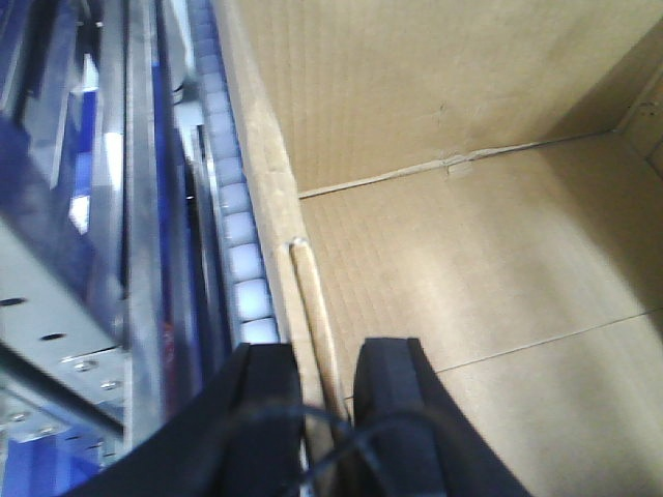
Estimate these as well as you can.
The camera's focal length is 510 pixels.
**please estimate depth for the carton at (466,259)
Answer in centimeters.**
roughly 34.4 cm

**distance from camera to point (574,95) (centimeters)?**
roughly 35.3 cm

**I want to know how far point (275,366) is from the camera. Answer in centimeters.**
roughly 10.3 cm

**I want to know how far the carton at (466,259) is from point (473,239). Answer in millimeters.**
roughly 16 mm

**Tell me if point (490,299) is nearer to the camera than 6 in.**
no

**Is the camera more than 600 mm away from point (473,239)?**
no

